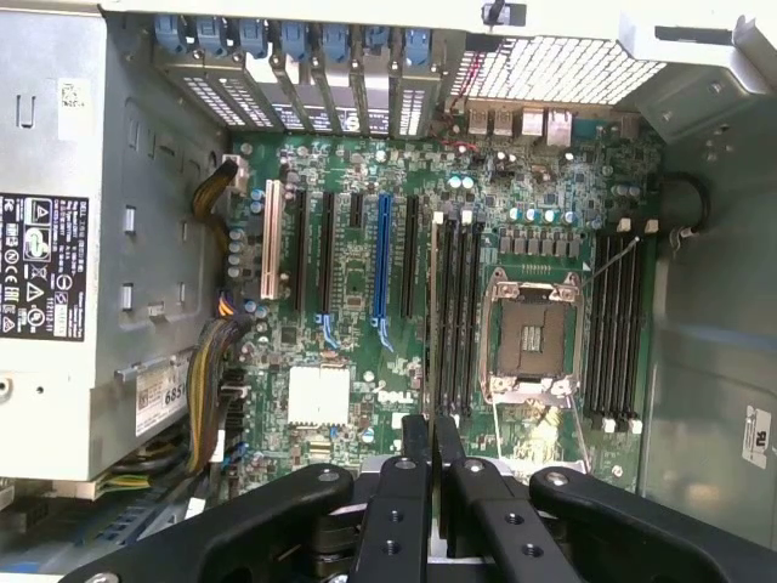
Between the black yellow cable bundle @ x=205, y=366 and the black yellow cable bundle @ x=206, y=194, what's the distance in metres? approximately 0.102 m
